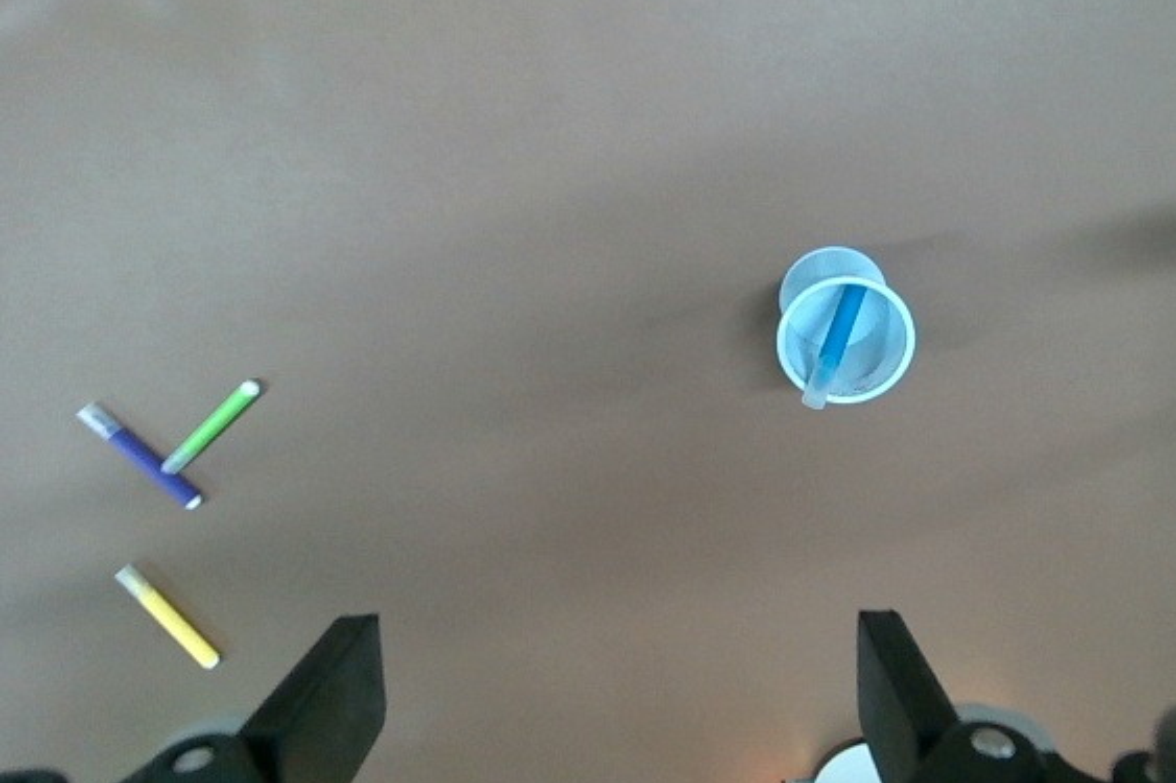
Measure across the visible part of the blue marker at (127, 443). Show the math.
Actual size ≈ 13.2 cm
Edge pixels: (84, 408), (198, 502)
Size in the image = √((198 − 84)² + (502 − 408)²) = 148 px
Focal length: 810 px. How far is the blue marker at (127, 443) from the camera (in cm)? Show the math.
Distance from the camera = focal length × actual size ÷ size in the image = 810 × 13.2 ÷ 148 = 72.2 cm
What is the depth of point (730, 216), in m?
0.615
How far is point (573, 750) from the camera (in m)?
0.799
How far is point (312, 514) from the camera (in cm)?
74.7
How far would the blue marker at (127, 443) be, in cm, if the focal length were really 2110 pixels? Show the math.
Distance from the camera = focal length × actual size ÷ size in the image = 2110 × 13.2 ÷ 148 = 188.2 cm
